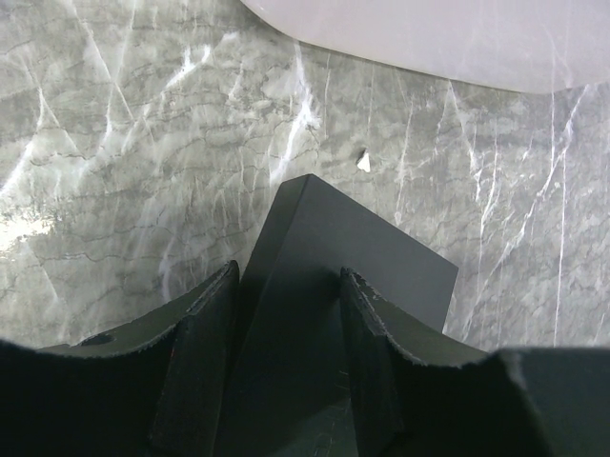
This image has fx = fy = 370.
how far away is the spot at pixel 92,211 from the camera in this shot
(Unit: mm) Leave out the unit.
129
closer to camera: the spot at pixel 425,95 or the spot at pixel 43,240?
spot at pixel 43,240
Pick the farther one: the spot at pixel 389,125 or the spot at pixel 520,116.
spot at pixel 520,116
What is the depth value of the spot at pixel 482,334 in mm? Leave out the unit.
240
what depth is the spot at pixel 100,209 at
(Unit: mm) Leave out the unit.
131
Next, the distance between the spot at pixel 43,240 and the spot at pixel 520,116. (Unit: mm) Leave out the unit.
304
In the actual world, the spot at pixel 482,334 is how far from the spot at pixel 92,211 in mm? Leave out the unit.
231
Measure the spot at pixel 389,125 to the spot at pixel 425,95, straight line. (Unit: mm) Leave out the unit.
38
